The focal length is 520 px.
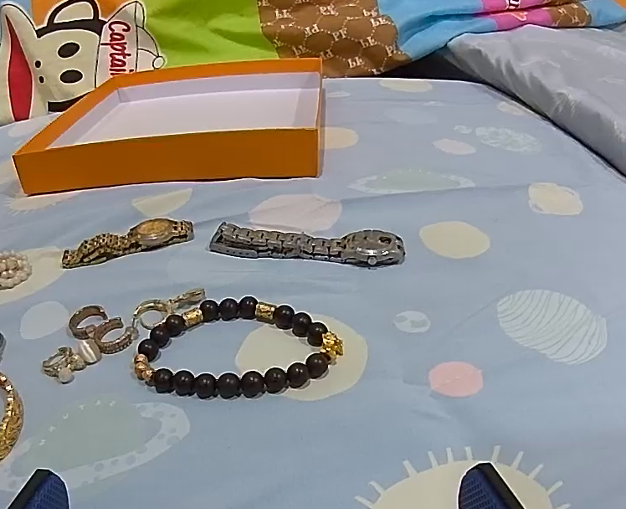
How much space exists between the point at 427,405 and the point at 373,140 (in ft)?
0.79

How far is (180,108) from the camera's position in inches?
17.92

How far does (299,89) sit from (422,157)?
18.9 cm

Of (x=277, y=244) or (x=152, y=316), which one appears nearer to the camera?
(x=152, y=316)

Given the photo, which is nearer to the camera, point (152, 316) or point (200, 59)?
point (152, 316)

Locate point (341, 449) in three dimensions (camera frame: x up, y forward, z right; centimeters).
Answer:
(-6.1, 15.5, 1.0)

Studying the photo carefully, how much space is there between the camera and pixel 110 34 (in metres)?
0.57

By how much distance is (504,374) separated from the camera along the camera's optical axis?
17.9cm

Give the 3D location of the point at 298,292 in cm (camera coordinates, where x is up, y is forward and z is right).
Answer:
(-1.6, 22.3, -0.6)

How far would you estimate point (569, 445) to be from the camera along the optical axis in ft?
0.49

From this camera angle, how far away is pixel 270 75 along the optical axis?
481 mm

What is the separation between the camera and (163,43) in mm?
585

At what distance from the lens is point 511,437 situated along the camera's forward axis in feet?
0.51

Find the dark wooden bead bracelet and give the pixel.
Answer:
[237,351]

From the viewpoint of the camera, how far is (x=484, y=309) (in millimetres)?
210

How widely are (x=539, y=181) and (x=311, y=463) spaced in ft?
0.82

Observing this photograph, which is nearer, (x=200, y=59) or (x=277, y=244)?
(x=277, y=244)

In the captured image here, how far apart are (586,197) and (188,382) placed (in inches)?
10.42
